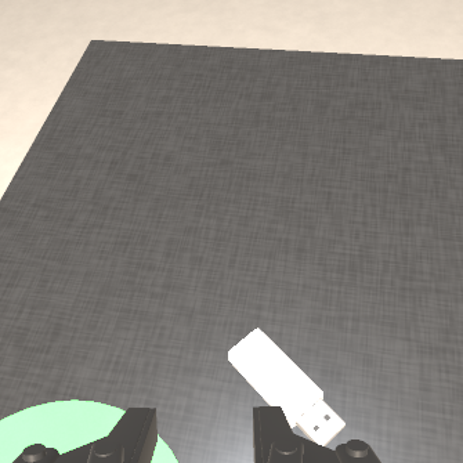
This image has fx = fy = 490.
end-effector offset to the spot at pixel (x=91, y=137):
left: 0.069 meters, then up: 0.080 meters, then forward: 0.152 meters
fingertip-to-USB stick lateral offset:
right: 0.025 meters
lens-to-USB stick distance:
0.169 meters
